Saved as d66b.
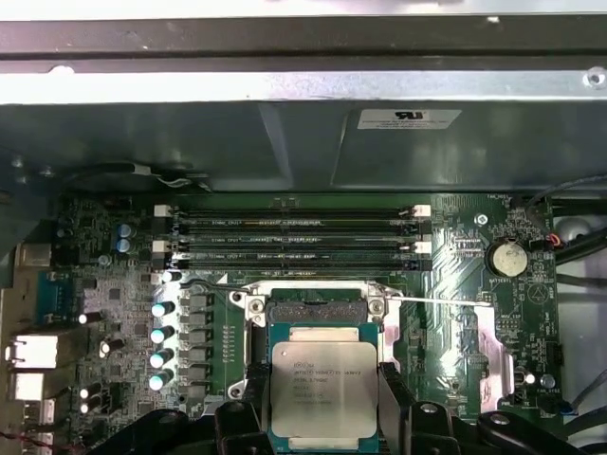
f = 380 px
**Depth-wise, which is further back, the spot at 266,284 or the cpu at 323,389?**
The spot at 266,284

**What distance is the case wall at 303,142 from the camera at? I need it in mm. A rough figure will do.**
About 142 mm

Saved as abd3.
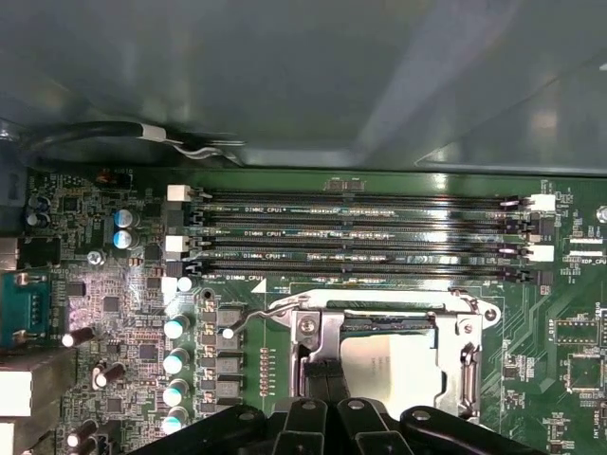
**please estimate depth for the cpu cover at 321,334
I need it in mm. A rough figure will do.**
About 160 mm

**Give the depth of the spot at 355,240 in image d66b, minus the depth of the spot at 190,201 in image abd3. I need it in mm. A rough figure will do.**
71 mm

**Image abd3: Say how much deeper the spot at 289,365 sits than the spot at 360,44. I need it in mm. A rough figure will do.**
About 101 mm

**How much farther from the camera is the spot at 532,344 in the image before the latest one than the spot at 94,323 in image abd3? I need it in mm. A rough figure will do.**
53 mm

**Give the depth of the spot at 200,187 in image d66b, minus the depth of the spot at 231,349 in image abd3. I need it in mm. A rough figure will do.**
62 mm

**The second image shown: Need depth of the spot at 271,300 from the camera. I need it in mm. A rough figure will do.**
About 167 mm

